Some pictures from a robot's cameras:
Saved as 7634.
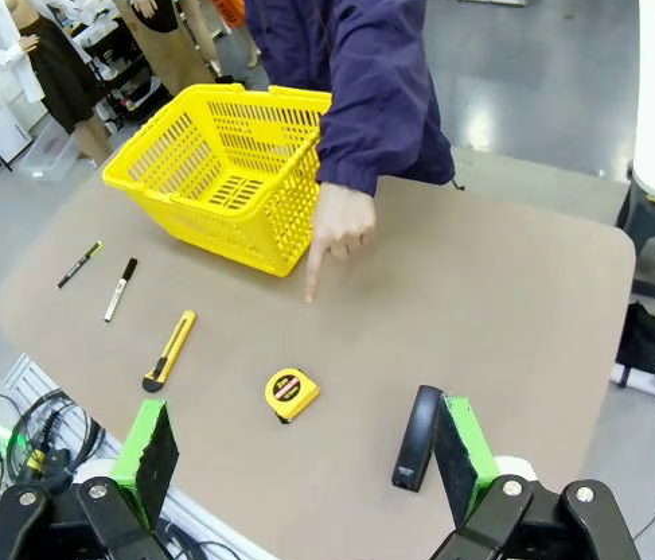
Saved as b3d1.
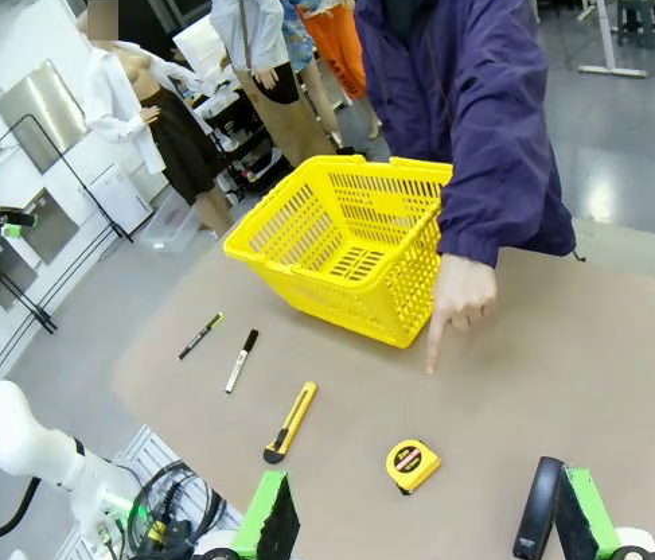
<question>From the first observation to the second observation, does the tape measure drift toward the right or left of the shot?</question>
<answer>Right</answer>
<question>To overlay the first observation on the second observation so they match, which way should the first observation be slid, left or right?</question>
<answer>Right</answer>
